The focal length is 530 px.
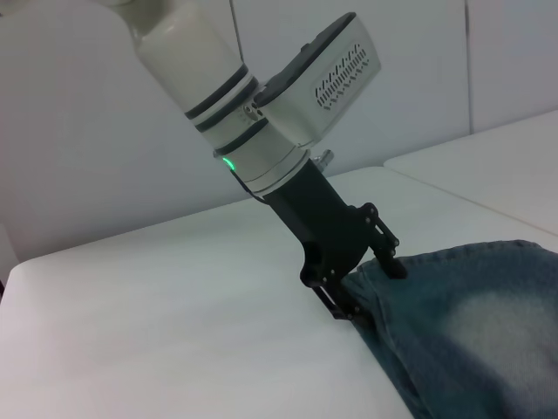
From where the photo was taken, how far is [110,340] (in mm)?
517

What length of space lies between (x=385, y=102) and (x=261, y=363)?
21.57 inches

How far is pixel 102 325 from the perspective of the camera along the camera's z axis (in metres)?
0.55

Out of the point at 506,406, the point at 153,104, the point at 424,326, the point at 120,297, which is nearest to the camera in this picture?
the point at 506,406

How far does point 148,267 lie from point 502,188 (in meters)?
0.47

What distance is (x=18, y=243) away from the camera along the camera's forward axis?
0.76 metres

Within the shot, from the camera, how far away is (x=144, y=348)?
0.49m

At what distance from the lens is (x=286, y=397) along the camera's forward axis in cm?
39.8

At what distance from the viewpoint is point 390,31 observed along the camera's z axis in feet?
2.70

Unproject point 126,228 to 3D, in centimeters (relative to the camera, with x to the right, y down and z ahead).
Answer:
(-23.7, 2.7, 79.6)

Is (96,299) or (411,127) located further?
(411,127)

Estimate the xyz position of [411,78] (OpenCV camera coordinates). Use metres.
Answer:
(0.206, -0.213, 0.860)

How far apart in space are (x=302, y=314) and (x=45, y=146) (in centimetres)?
45.0

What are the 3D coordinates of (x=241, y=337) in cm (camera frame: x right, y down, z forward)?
(-4.0, 11.5, 48.1)

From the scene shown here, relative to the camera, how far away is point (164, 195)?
0.80 m

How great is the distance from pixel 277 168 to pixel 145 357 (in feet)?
0.71

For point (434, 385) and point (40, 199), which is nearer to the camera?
point (434, 385)

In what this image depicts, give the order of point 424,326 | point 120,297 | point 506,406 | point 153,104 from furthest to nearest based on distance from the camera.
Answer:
1. point 153,104
2. point 120,297
3. point 424,326
4. point 506,406

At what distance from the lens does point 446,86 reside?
2.908ft

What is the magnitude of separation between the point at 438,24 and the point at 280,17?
0.27m

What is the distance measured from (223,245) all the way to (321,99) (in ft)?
1.18

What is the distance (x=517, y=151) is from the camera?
0.82m

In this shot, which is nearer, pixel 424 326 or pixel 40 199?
pixel 424 326
